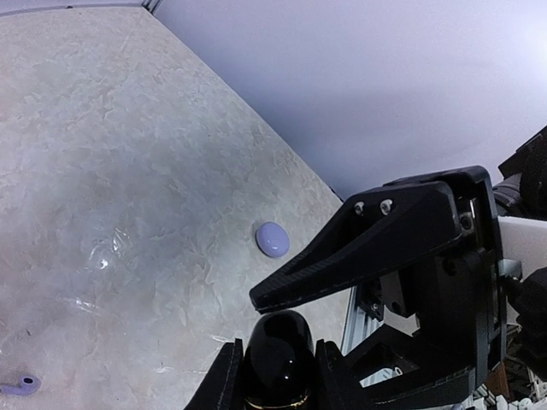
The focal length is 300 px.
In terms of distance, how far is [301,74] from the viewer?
0.606m

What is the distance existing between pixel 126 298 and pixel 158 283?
0.037m

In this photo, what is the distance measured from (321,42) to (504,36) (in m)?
0.396

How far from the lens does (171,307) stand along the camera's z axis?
10.16 inches

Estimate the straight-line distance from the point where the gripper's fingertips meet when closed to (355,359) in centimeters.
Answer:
6.1

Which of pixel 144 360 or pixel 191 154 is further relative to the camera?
pixel 191 154

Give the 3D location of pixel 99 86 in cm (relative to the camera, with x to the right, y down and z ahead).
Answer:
(-23.4, -16.0, 33.7)

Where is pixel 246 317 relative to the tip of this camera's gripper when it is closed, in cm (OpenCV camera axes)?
(-3.1, 6.9, 21.5)

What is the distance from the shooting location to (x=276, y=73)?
24.35 inches

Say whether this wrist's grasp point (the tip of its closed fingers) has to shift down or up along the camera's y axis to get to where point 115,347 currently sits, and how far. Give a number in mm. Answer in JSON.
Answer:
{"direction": "down", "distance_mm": 63}

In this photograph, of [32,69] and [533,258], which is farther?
[32,69]

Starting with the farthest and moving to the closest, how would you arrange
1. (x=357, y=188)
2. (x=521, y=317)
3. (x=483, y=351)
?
(x=357, y=188)
(x=483, y=351)
(x=521, y=317)

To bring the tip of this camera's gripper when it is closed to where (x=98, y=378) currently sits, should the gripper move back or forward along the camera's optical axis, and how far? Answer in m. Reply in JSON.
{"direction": "forward", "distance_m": 0.082}

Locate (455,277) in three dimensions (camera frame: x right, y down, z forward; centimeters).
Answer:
(7.2, 2.9, 10.4)

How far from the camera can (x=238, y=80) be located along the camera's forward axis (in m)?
0.651

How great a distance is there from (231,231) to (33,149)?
24.8cm

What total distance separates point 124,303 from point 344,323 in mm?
309

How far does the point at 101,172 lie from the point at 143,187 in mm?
51

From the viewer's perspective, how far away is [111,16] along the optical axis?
1.438 feet

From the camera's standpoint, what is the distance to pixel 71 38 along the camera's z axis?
33.9 cm

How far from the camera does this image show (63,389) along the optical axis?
0.152 metres

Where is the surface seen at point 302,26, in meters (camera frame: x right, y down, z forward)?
(0.057, -0.372, 0.552)

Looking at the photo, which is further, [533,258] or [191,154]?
[191,154]

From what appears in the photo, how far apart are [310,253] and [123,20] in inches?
23.42

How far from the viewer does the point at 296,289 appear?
0.335 feet

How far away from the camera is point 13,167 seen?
0.207 meters

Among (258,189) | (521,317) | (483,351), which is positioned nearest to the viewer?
(521,317)
